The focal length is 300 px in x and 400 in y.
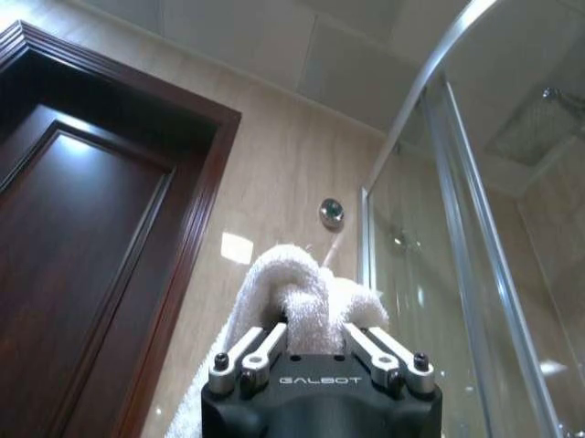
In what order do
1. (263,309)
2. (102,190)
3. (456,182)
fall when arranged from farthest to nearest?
(102,190)
(456,182)
(263,309)

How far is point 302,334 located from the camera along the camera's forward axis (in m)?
0.168

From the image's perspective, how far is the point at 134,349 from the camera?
0.782 m

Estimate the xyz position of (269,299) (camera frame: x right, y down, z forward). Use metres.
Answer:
(-0.016, 0.035, 0.182)

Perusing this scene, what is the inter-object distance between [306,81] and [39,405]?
3.894ft

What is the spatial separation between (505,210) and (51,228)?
182.6 centimetres

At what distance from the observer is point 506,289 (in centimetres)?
47.7

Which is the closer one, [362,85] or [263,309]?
[263,309]

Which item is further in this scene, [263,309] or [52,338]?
[52,338]

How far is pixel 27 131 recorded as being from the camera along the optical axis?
102.4cm

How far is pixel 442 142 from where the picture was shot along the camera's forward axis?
728 millimetres

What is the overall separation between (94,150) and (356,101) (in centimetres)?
105.2

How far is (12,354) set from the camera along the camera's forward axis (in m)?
0.710

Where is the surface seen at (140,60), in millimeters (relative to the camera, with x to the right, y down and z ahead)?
(-633, -499, 1203)

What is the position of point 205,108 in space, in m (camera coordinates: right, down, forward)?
(-0.349, -0.335, 1.145)

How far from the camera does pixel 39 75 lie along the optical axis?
1.097 meters

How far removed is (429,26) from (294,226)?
0.760m

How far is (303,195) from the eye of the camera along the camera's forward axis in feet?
3.579

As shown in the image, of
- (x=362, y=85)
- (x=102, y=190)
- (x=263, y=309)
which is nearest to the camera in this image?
(x=263, y=309)

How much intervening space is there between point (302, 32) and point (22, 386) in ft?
3.919

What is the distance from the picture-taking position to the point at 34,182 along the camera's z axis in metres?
0.945

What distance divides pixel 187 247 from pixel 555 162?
157.3 cm
